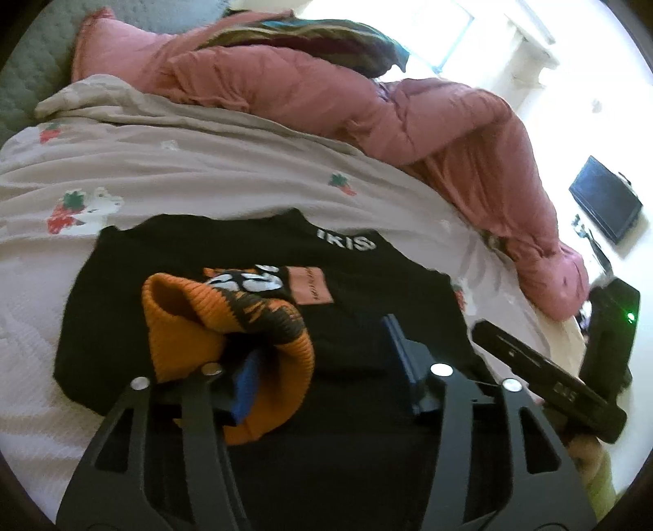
The additional distance from the camera to the spot at pixel column 310, row 253, beyond the spot at pixel column 248, row 391, is 20.9 centimeters.
Relative to the camera, the spot at pixel column 309, row 83 sits at a depth of 42.4 centimeters.
In camera coordinates, the spot at pixel column 149, row 112 has a depth of 32.6 centimeters.
Between the spot at pixel column 460, row 141 and the spot at pixel column 376, row 362, the one lying at greater depth is the spot at pixel column 460, row 141.
